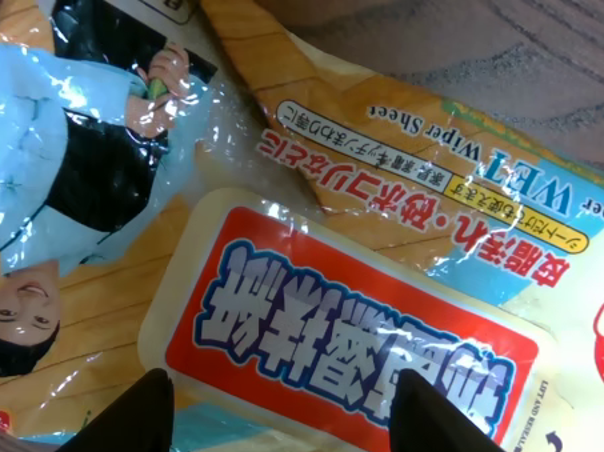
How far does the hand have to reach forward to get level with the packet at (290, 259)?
19 mm
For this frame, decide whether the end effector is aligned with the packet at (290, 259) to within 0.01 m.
no
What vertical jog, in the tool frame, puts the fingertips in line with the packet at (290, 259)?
24 mm up
